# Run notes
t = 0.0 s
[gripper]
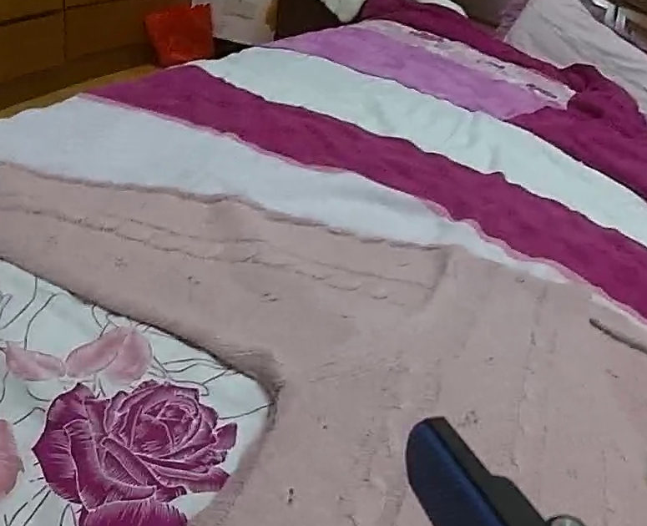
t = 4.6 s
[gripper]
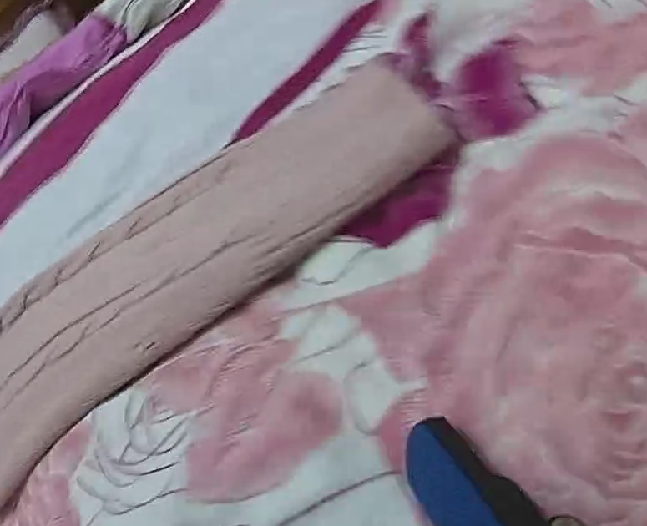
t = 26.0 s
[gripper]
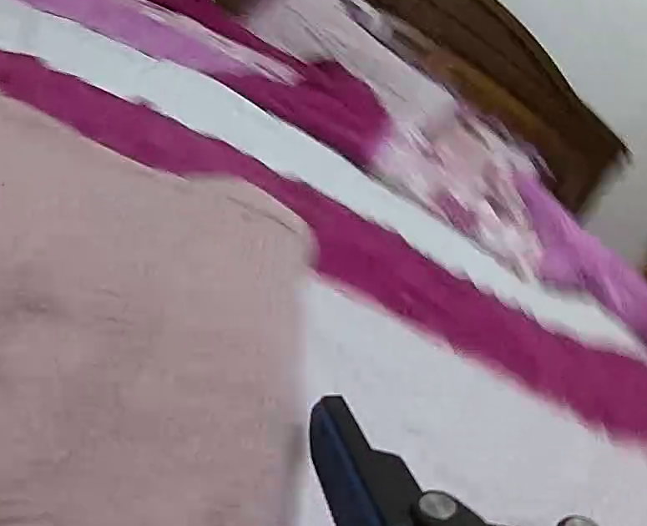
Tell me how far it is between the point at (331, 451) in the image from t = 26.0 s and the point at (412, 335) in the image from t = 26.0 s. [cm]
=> About 22.3 cm apart.
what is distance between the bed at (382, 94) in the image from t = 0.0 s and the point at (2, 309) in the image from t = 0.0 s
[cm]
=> Roughly 67.9 cm in a straight line.
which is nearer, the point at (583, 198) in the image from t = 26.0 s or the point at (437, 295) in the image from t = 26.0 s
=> The point at (437, 295) in the image from t = 26.0 s, it seems.
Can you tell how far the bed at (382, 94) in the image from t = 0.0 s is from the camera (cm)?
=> It's about 79.1 cm away.
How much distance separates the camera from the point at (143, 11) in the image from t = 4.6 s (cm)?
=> The point at (143, 11) in the image from t = 4.6 s sits about 58.3 cm away.
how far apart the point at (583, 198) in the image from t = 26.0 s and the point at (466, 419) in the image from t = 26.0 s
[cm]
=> Somewhere around 209.4 cm.
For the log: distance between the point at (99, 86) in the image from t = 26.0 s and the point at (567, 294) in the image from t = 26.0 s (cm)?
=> I'd say 64.8 cm.
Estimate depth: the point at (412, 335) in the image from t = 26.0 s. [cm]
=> 31.6 cm or so.
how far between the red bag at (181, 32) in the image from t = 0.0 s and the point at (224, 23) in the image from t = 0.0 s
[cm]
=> Estimated: 25.4 cm.
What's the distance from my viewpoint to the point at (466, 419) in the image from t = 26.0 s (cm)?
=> Approximately 26.1 cm.
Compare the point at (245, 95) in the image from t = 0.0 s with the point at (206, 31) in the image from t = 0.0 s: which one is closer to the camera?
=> The point at (245, 95) in the image from t = 0.0 s.
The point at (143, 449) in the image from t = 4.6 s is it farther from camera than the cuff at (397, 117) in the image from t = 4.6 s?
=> Nope
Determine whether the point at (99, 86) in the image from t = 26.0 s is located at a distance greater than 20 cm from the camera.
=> Yep
